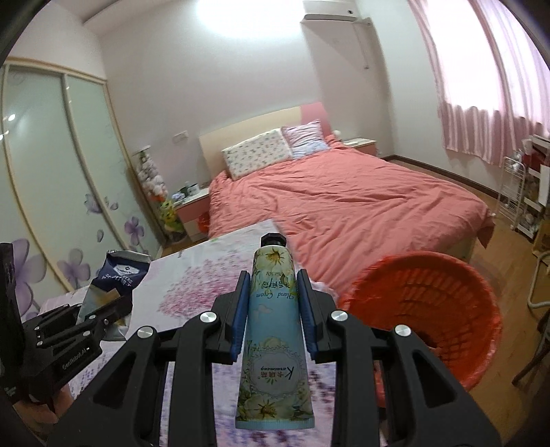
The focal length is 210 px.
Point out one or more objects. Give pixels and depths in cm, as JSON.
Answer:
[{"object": "red basket", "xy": [423, 309], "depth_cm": 34.3}, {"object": "hand cream tube", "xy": [273, 337], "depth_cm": 9.1}, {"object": "coral cover", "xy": [351, 206], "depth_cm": 102.4}]

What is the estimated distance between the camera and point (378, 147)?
2.632 m

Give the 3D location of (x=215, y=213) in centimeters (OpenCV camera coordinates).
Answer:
(-43.9, -8.5, 150.7)

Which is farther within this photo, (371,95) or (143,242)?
(371,95)

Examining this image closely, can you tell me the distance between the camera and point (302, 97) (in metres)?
2.145

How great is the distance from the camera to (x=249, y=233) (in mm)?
537

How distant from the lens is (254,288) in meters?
0.110

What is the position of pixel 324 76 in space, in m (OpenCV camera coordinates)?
(0.598, -1.808, 2.076)

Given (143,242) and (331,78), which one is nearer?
(143,242)

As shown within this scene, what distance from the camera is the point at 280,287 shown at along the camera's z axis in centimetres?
10.9

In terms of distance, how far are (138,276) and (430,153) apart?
2.966m

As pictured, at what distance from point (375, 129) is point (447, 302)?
286.6cm

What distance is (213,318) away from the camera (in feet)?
0.249

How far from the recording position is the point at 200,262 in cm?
48.2

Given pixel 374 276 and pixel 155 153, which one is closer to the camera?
pixel 374 276

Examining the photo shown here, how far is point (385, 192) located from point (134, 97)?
2.609 m

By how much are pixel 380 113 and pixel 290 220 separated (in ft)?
8.157

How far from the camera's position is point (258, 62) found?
6.146ft
